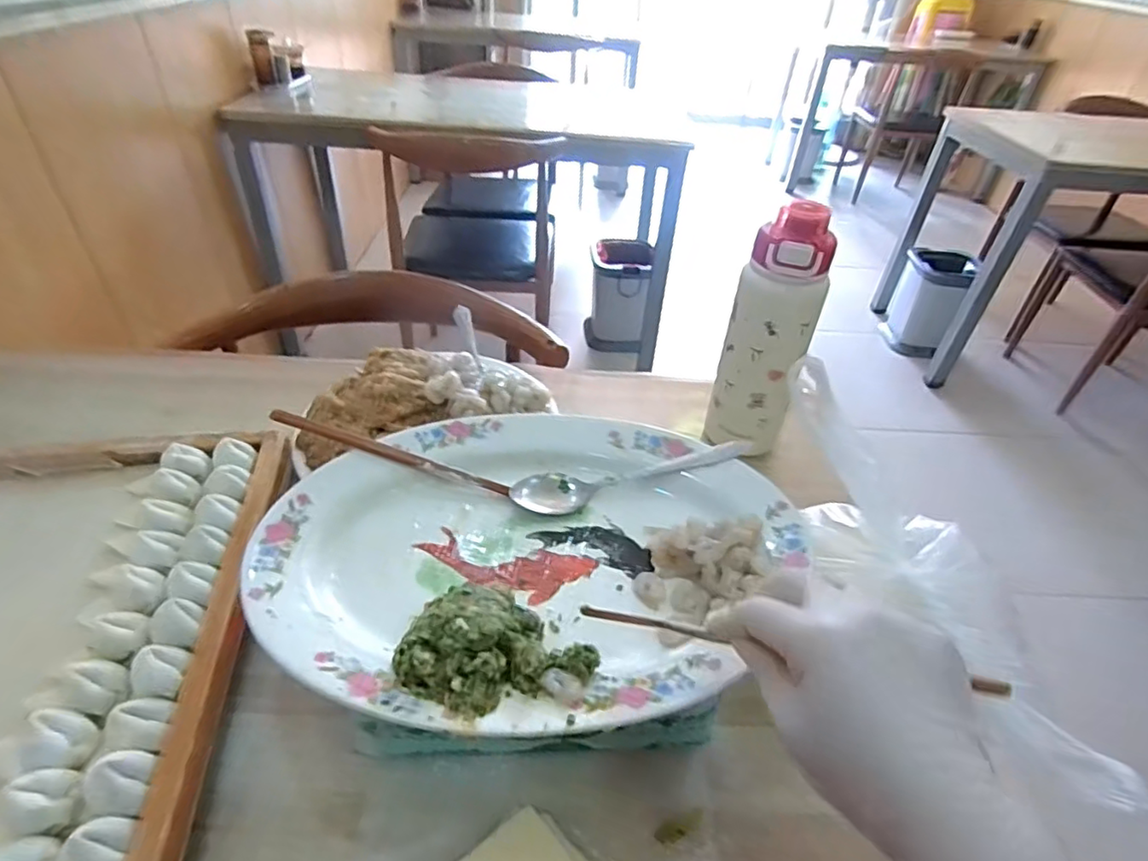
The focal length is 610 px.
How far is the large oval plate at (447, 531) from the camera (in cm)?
40.1
